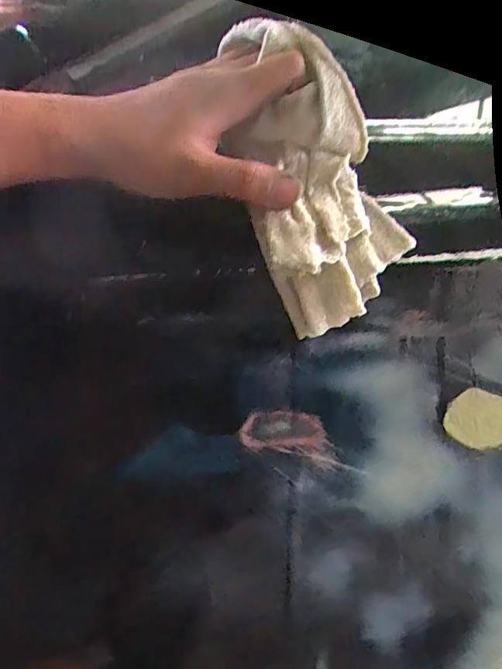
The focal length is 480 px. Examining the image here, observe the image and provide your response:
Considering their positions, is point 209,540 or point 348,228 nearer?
point 348,228

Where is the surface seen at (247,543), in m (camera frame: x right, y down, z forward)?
(-0.003, 0.206, 0.470)

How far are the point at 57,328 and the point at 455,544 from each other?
0.951 feet

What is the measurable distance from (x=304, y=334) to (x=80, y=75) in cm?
29.6

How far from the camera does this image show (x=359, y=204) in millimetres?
302

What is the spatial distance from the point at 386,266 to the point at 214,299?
4.35 inches

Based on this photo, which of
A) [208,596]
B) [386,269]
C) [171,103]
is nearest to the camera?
[171,103]

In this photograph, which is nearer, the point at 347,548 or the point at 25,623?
the point at 347,548

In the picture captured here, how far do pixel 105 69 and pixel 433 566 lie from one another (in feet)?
1.513

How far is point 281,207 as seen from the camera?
28.4cm

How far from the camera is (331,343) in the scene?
0.304 m

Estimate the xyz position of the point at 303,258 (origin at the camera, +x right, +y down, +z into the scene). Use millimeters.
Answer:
(29, -43, 268)

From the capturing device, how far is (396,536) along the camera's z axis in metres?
0.298

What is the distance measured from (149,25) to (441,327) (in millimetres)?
347

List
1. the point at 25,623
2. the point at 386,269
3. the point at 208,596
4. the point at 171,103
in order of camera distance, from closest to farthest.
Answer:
the point at 171,103 < the point at 386,269 < the point at 25,623 < the point at 208,596

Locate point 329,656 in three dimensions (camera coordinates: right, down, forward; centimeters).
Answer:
(4.9, 20.0, 29.5)

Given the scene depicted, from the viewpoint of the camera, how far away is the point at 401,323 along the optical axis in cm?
30.9

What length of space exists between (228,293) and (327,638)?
222 mm

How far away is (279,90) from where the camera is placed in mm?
288

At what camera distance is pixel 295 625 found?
0.965 feet

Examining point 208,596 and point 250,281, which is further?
point 208,596

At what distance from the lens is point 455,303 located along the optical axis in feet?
1.017

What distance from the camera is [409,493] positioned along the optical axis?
301 mm
